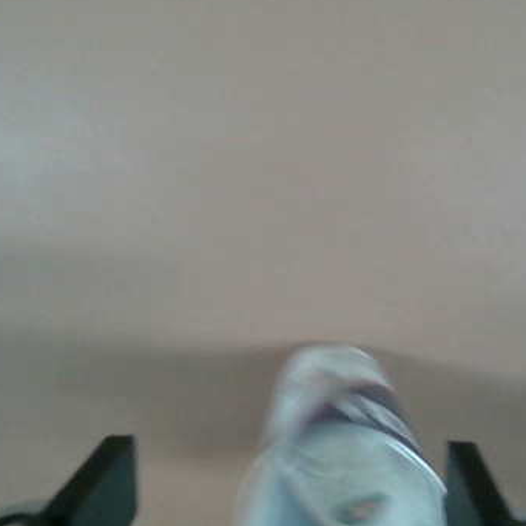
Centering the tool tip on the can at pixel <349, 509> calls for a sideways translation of 2 centimeters right.
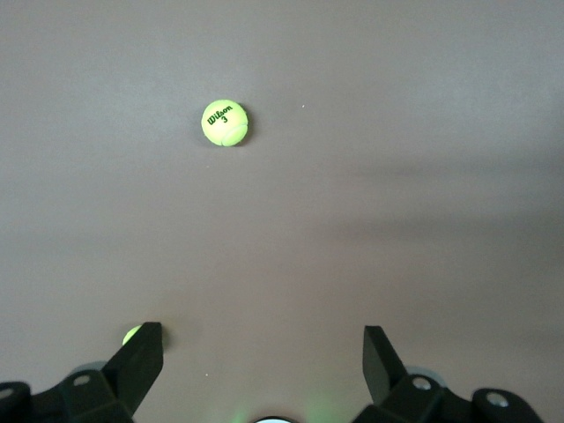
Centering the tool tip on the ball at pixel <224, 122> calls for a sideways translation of 8 centimeters left.
